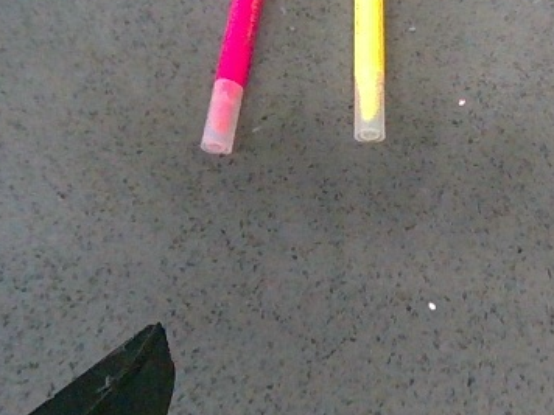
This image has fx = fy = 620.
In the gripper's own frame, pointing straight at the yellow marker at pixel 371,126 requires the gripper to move down.
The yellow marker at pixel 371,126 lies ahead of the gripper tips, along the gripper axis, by 20 cm.
